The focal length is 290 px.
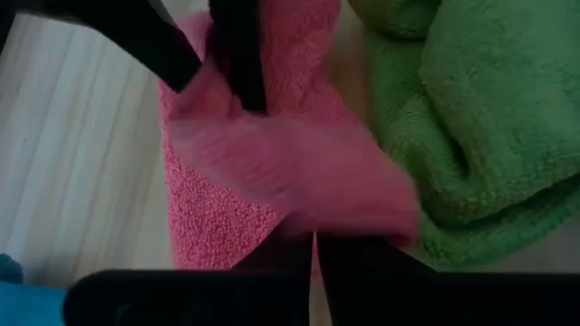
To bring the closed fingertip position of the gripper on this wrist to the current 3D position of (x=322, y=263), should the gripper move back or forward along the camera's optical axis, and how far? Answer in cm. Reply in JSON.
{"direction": "back", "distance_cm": 1.9}

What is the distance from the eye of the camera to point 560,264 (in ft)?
0.33

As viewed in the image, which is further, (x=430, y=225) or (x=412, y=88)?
(x=412, y=88)

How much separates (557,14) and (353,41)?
0.278 ft

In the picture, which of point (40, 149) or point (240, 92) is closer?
point (240, 92)

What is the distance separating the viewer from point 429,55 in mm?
102

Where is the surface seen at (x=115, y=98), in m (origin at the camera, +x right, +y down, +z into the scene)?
(-0.134, -0.051, 0.221)

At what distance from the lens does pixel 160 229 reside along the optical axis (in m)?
0.17

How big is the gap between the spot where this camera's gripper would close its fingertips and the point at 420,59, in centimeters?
8.2

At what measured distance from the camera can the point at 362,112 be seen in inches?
5.60

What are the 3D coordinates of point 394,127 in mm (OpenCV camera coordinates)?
(37, -14, 106)

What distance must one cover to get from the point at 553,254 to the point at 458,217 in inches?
1.92

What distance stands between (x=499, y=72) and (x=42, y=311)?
252mm

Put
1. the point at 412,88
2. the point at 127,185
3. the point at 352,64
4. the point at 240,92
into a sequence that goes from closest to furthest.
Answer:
the point at 240,92 < the point at 412,88 < the point at 352,64 < the point at 127,185

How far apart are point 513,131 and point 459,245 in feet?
0.12

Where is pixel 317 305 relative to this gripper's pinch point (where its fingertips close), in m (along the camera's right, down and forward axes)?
(0.001, 0.042, 0.018)

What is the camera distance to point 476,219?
85 mm

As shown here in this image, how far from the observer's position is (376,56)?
0.14m

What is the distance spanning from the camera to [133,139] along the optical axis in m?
0.20

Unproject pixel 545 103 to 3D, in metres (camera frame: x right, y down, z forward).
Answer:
(0.069, -0.017, 0.079)

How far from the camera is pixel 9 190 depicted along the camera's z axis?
24.4cm

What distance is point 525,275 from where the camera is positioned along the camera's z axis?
36mm

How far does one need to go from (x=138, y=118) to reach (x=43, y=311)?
0.13 metres

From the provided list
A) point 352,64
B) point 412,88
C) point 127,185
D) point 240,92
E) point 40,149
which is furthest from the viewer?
point 40,149

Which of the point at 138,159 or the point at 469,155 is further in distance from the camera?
the point at 138,159

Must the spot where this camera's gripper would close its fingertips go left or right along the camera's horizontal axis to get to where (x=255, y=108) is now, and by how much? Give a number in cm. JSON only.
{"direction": "left", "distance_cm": 2.4}

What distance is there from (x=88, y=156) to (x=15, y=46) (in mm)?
208
